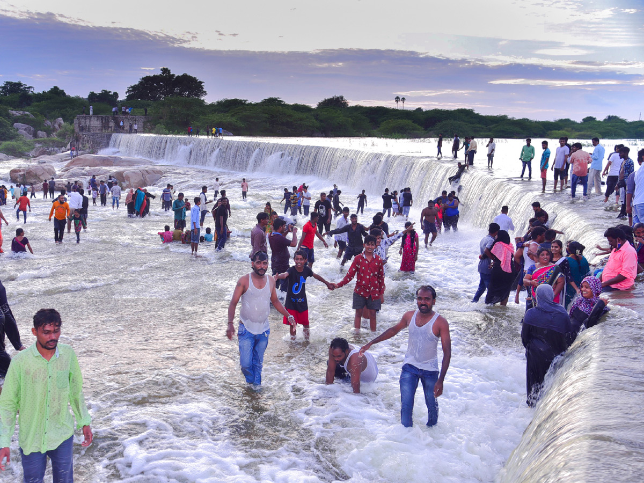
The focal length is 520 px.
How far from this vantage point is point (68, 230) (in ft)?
54.4

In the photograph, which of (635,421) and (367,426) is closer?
(635,421)

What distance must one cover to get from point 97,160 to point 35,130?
1379 inches

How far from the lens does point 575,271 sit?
21.7 feet

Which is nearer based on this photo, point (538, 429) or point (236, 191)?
point (538, 429)

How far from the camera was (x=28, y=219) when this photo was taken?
20469mm

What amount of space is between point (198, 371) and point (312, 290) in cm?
434

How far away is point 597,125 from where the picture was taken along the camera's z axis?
74.1 meters

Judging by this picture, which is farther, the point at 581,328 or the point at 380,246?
the point at 380,246

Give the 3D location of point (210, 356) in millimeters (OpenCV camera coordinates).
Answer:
(-1555, 1600, 7242)

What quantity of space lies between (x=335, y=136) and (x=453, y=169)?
5319cm

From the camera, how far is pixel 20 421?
346 cm

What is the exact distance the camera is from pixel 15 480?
14.7 feet

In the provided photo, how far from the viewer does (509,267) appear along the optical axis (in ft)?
29.1

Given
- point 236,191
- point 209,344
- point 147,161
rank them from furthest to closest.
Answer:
point 147,161, point 236,191, point 209,344

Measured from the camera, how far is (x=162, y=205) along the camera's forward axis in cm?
2331

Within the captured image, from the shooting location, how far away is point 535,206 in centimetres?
987

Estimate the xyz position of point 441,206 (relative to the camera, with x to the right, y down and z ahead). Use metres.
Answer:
(3.67, -1.06, 15.93)

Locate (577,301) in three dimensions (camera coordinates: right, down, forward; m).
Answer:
(3.01, 0.70, 6.13)

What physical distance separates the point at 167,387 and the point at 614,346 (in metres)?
4.88

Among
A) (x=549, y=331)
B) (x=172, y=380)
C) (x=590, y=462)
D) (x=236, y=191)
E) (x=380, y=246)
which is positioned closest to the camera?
(x=590, y=462)

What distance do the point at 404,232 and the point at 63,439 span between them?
27.6 feet

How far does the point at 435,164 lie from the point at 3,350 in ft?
65.7
